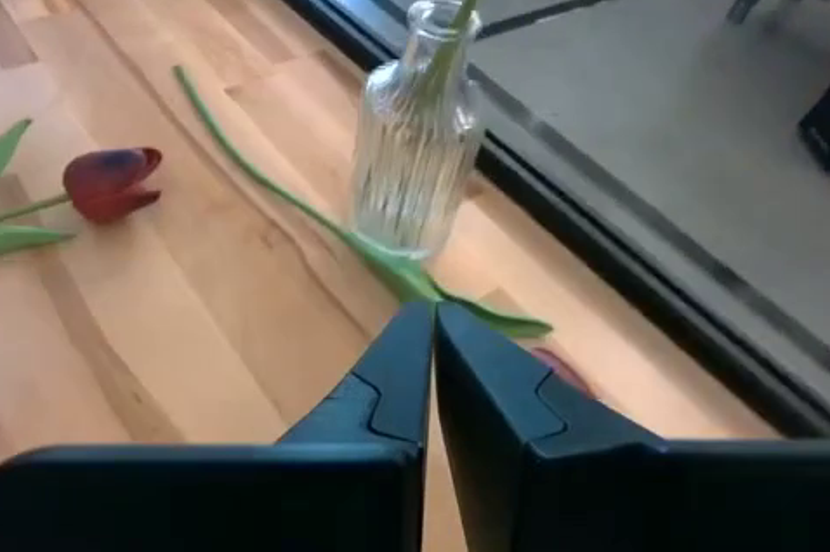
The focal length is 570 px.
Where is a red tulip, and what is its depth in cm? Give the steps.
Location: (105, 172)
Edges: (110, 151), (115, 221)
Size in the image = √((115 − 110)² + (221 − 151)²) = 70 px
Real size ≈ 3.5 cm
Distance = focal length × real size ÷ size in the image = 570 × 3.5 ÷ 70 = 28.5 cm
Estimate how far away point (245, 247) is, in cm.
29.5
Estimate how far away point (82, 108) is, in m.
0.34
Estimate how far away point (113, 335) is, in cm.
25.4
